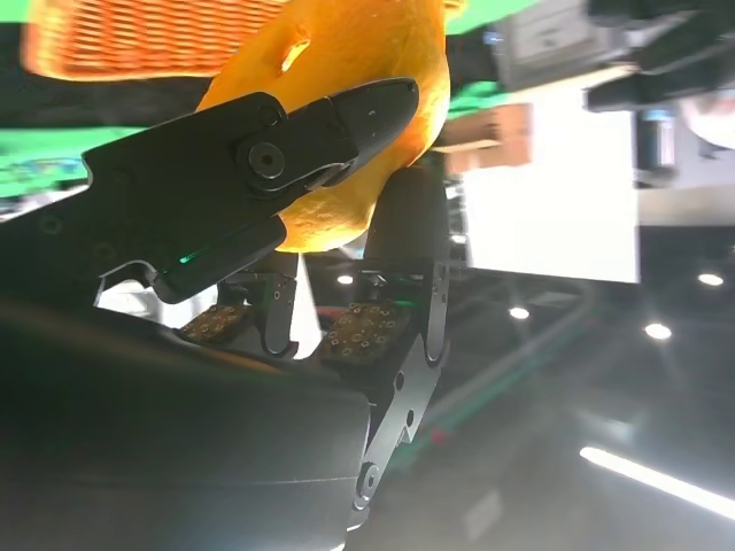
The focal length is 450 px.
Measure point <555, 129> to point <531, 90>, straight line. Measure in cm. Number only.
41.7
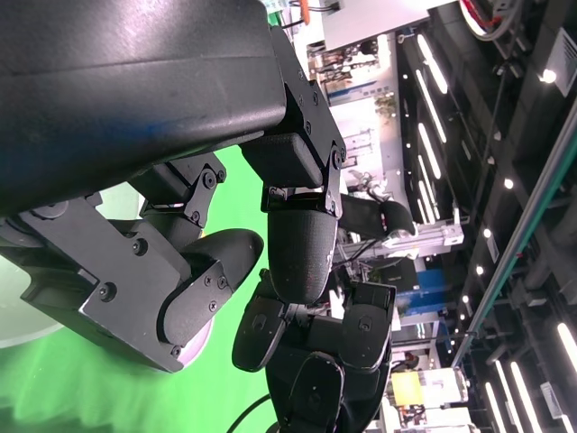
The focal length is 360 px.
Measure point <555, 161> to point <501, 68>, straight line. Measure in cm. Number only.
166.4
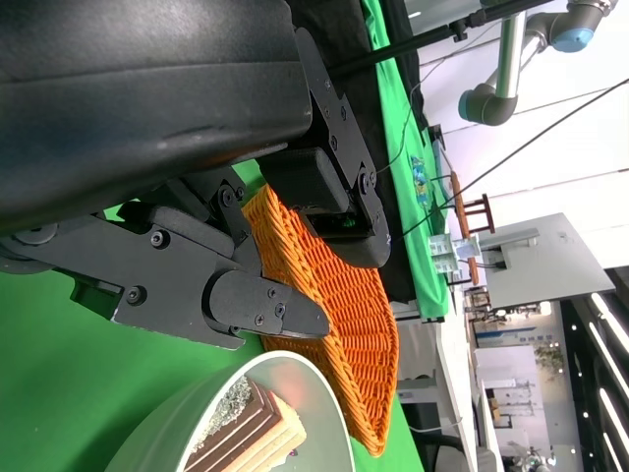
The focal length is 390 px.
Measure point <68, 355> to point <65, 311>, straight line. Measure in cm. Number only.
2.4
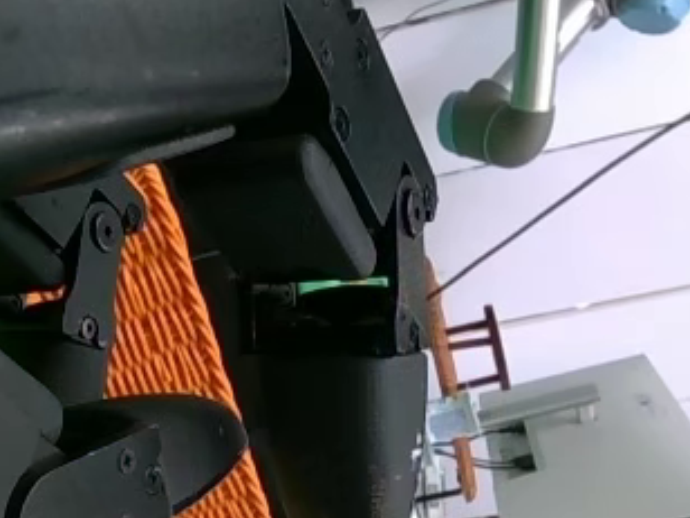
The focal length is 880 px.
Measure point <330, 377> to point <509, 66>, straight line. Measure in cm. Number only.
147.0
